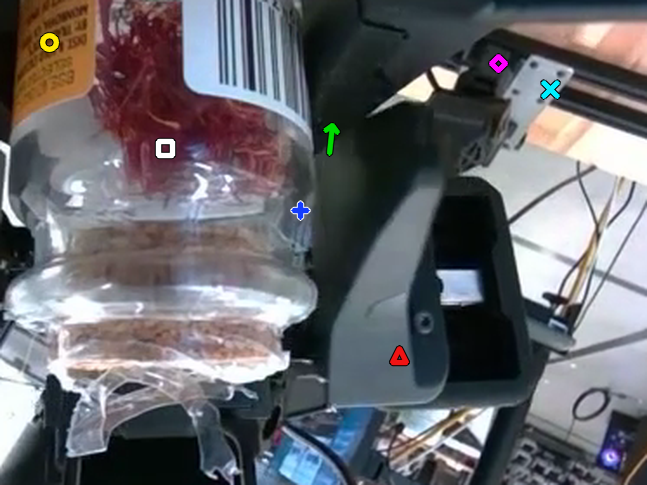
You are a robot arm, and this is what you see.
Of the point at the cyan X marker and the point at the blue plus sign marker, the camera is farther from the point at the cyan X marker.
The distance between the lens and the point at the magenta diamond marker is 68 cm.
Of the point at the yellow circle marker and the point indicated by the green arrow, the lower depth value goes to the point at the yellow circle marker.
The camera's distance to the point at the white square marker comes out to 6 cm.
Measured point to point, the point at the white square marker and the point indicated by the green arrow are 4 cm apart.
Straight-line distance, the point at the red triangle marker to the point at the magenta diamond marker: 63 cm.
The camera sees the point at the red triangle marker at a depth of 12 cm.
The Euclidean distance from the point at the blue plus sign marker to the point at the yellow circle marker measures 4 cm.
